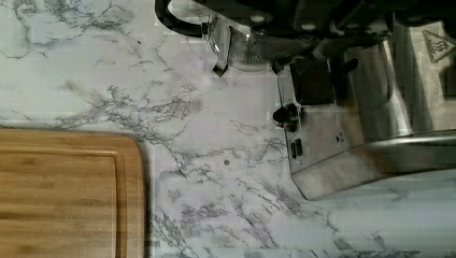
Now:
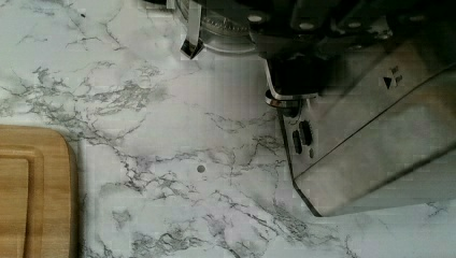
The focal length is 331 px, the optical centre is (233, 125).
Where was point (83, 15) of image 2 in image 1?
[139, 42]
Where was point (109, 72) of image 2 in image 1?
[160, 89]
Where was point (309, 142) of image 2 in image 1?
[300, 154]
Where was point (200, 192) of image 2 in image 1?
[226, 179]
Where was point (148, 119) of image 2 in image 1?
[190, 126]
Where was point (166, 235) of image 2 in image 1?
[203, 207]
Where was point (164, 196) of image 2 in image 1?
[201, 181]
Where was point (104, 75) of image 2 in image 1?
[158, 92]
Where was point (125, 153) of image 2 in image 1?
[174, 150]
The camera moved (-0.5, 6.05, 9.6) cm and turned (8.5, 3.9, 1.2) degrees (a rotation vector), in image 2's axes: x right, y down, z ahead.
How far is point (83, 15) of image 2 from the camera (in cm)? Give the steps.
Match in image 1: (139, 42)
Lens distortion: small
Without the rotation = (139, 42) rotated by (-8.5, -3.9, -1.2) degrees = (116, 94)
Parallax in y = 94 - 15 = 79 px
Pixels from centre = 94 - 125 = -31 px
Depth = (focal length · move down - pixels from centre · move ahead) / parallax = (331 · 6.05 - (-31) · 9.6) / 79 = (2002.55 - (-297.6)) / 79 = 2300.15 / 79 = 29.1 cm
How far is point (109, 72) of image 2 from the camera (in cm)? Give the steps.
Match in image 1: (160, 89)
Lens distortion: small
Without the rotation = (160, 89) rotated by (-8.5, -3.9, -1.2) degrees = (136, 140)
Parallax in y = 140 - 72 = 68 px
Pixels from centre = 140 - 125 = 15 px
Depth = (focal length · move down - pixels from centre · move ahead) / parallax = (331 · 6.05 - 15 · 9.6) / 68 = (2002.55 - 144) / 68 = 1858.55 / 68 = 27.3 cm
